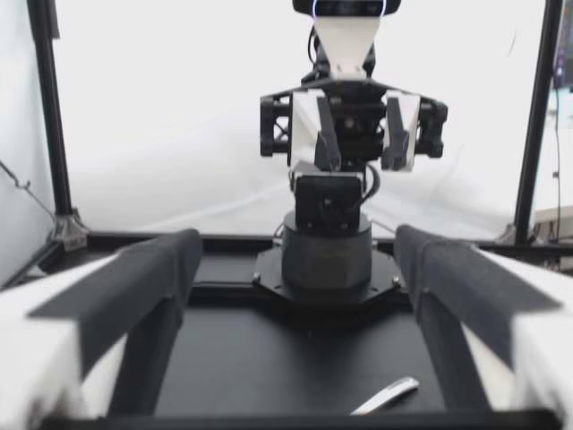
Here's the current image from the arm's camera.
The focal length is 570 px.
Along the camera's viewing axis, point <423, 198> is 1.011 meters out.
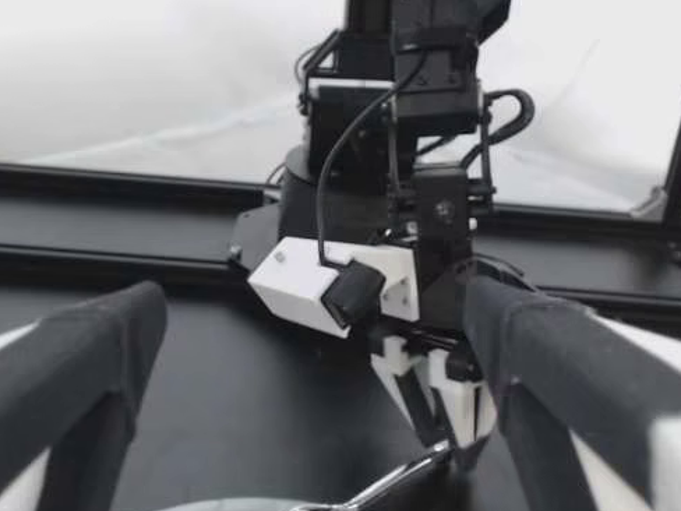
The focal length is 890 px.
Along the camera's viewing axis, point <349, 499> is 0.512 meters out.
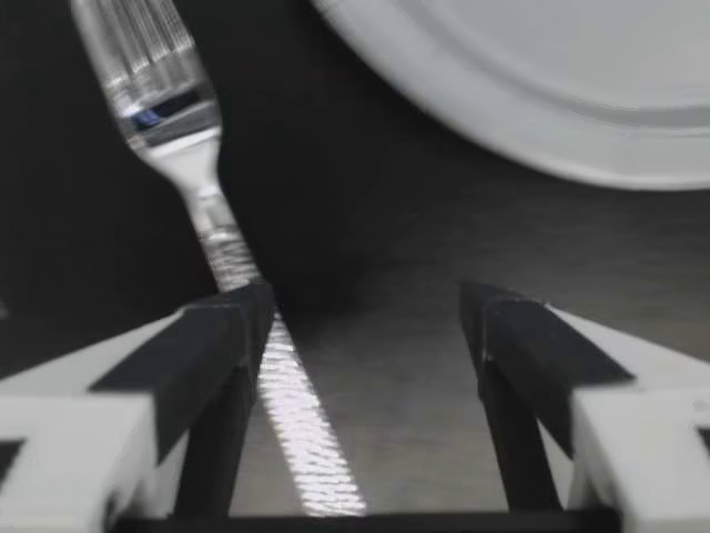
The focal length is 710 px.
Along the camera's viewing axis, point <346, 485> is 0.218 meters out.
